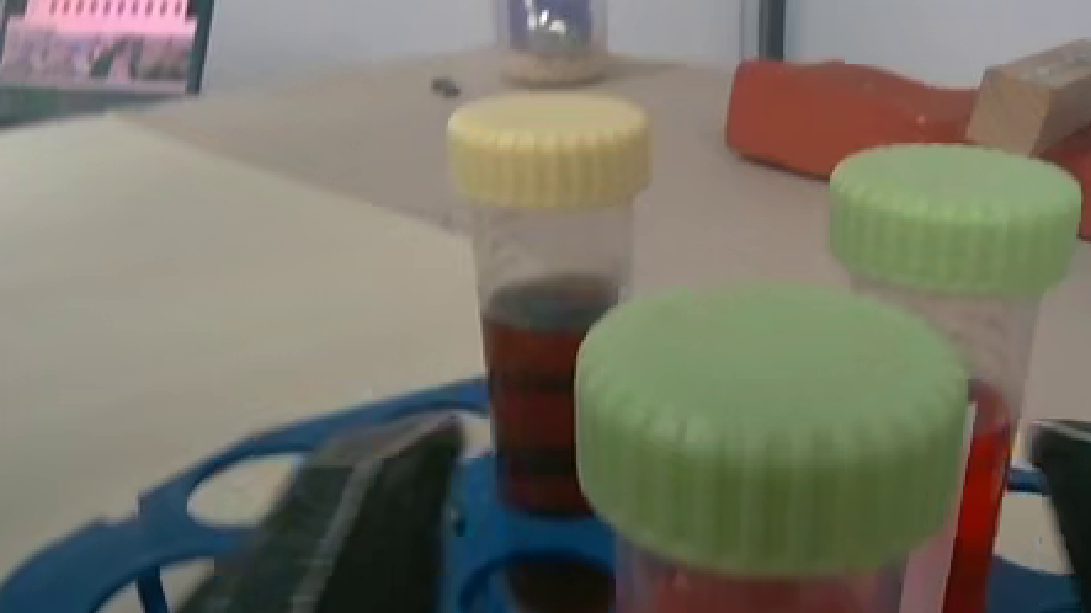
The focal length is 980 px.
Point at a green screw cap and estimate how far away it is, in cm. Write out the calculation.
Location: (772, 424)
Edges: (577, 429), (961, 429)
Span in the image = 961 - 577 = 384 px
True span: about 3.3 cm
Depth = focal length * true span / span in the image = 980 * 3.3 / 384 = 8.4 cm
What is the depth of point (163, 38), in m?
0.993
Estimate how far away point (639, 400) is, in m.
0.081
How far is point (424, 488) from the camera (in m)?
0.089
